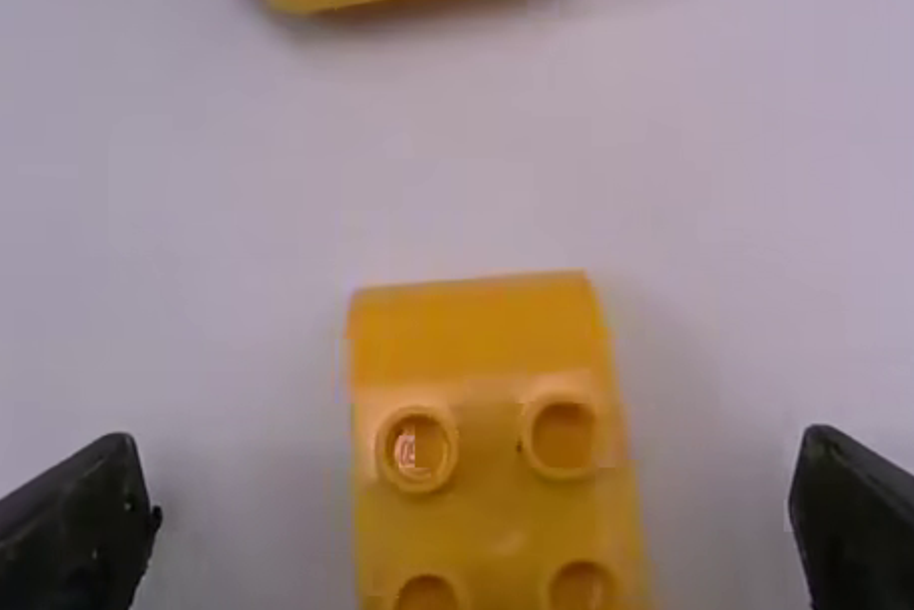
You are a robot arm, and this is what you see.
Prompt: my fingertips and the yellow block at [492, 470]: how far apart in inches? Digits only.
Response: 0.5

